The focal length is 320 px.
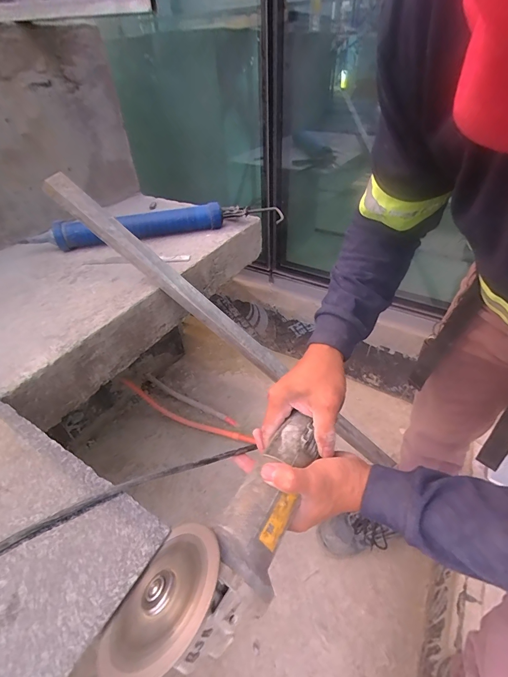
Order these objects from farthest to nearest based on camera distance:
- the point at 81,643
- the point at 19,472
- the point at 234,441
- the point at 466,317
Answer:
1. the point at 234,441
2. the point at 466,317
3. the point at 19,472
4. the point at 81,643

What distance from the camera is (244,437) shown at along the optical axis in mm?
1181

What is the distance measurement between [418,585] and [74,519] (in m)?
0.93

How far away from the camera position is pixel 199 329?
63.66 inches

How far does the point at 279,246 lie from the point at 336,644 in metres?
1.15

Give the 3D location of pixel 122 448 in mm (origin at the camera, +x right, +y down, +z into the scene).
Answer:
(-497, 417, 1223)

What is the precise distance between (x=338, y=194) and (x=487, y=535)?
1.37m

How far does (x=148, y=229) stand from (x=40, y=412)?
45.1 centimetres

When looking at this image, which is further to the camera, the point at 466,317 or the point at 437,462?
the point at 437,462

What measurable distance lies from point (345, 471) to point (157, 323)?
1.534 feet

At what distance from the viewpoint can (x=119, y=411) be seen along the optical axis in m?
1.29

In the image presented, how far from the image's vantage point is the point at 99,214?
55.6cm

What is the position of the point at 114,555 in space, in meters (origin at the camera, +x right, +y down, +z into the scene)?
(-0.121, 0.187, 0.278)

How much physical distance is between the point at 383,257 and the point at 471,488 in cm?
26.1

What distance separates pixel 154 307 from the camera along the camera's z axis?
0.63 m

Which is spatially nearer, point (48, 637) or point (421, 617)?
point (48, 637)

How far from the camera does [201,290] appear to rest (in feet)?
2.43

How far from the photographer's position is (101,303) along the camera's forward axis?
586 millimetres

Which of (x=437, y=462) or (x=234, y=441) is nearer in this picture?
(x=437, y=462)

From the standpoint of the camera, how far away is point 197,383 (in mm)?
1400

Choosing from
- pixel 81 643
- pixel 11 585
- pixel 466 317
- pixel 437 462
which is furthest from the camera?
pixel 437 462

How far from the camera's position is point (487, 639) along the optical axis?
393 mm

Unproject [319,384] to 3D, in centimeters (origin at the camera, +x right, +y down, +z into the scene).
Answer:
(7.1, 5.0, 35.0)
